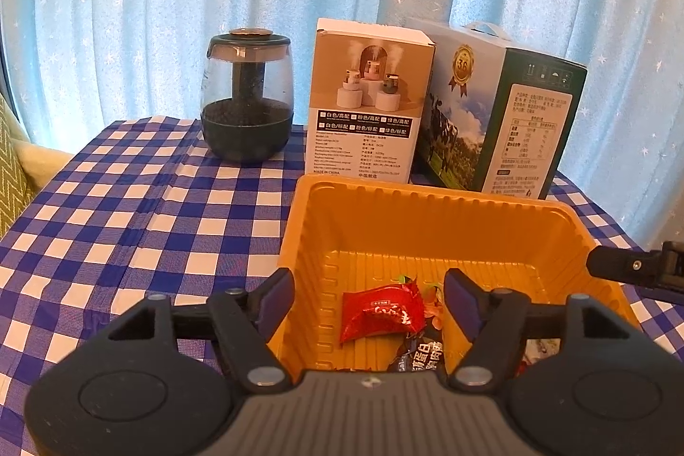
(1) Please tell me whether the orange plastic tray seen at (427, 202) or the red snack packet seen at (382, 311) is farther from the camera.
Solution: I'd go with the orange plastic tray.
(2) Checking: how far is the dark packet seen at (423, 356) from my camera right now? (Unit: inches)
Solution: Its depth is about 8.6 in.
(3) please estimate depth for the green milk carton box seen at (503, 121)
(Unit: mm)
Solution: Roughly 338 mm from the viewpoint.
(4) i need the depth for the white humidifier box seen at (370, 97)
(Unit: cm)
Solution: About 38.7 cm.
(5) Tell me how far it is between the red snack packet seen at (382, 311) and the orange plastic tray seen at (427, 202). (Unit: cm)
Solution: The distance is about 11.1 cm.
